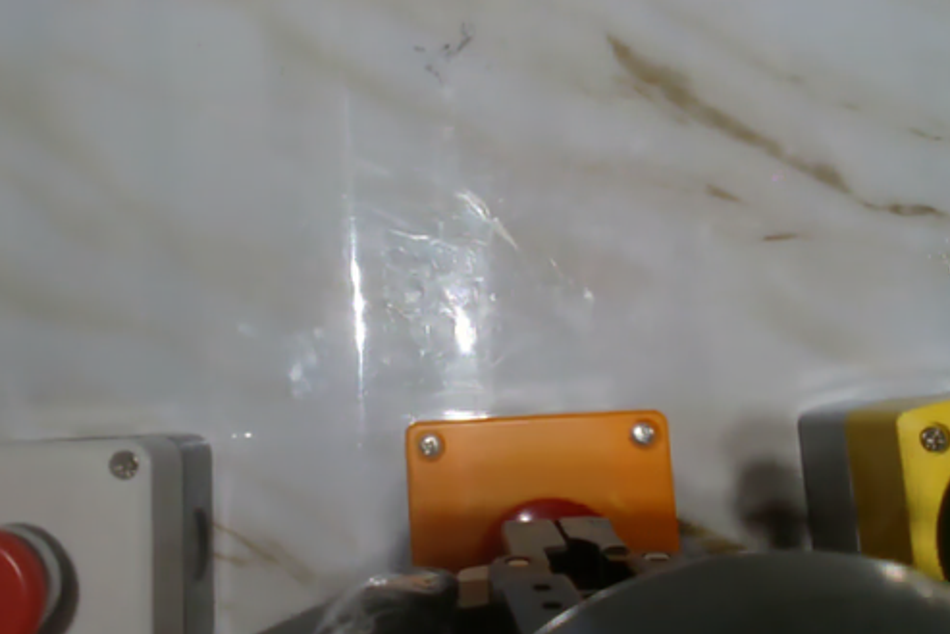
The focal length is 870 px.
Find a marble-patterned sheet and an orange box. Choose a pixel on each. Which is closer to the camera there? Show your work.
Marble-patterned sheet: pixel (280, 224), depth ≈ 30.9 cm
Orange box: pixel (505, 461), depth ≈ 23.8 cm
Depths: 23.8 < 30.9
Closer to the camera: orange box
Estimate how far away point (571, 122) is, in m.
0.309
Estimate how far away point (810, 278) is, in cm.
30.3
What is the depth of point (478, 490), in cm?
23.7
